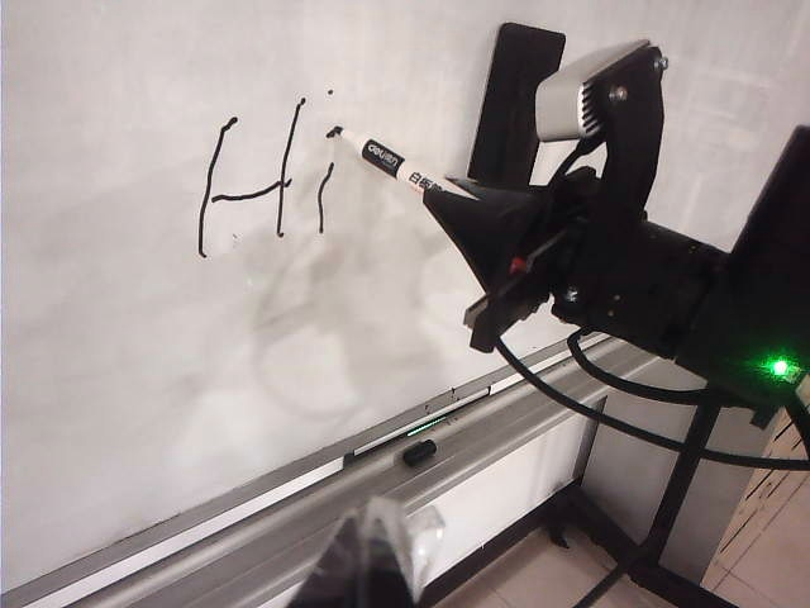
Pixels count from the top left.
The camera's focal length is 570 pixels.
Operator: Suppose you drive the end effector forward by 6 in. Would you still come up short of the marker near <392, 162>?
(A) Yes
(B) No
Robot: A
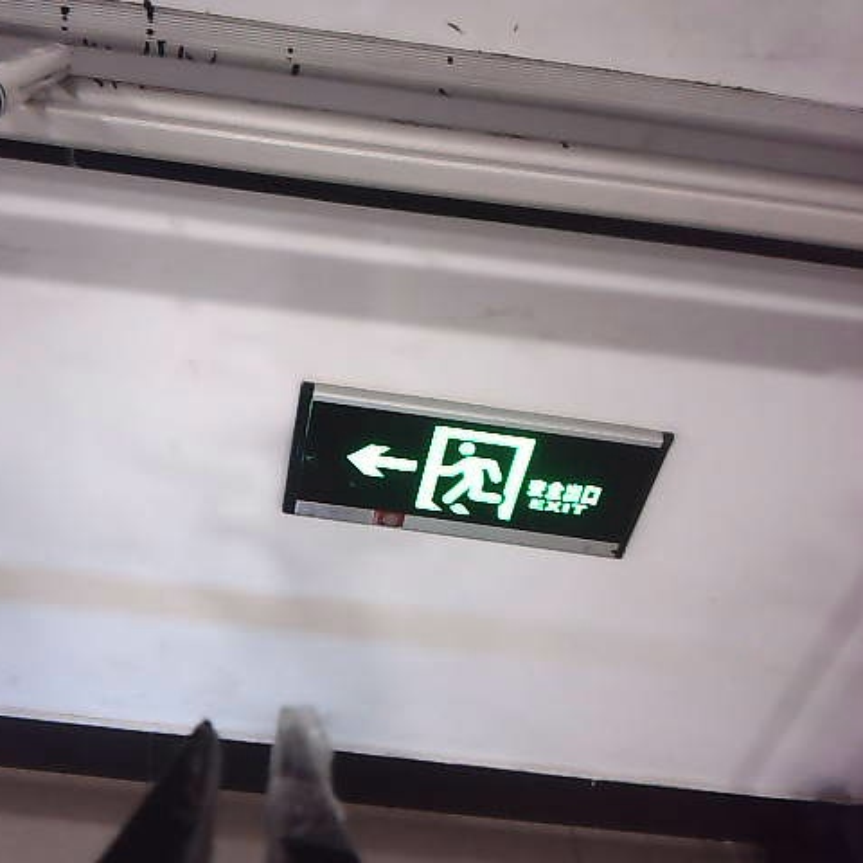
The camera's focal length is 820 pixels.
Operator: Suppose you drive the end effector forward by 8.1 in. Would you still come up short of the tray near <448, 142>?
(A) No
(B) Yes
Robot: B
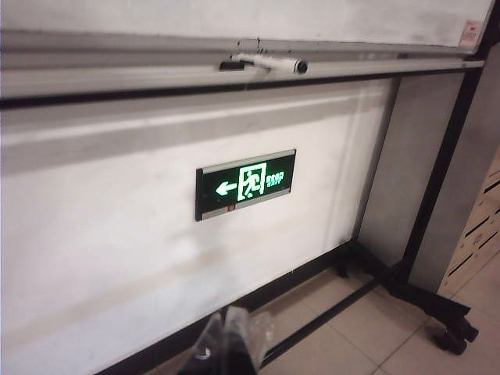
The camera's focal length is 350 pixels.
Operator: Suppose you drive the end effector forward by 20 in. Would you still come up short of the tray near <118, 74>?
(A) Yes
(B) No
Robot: B
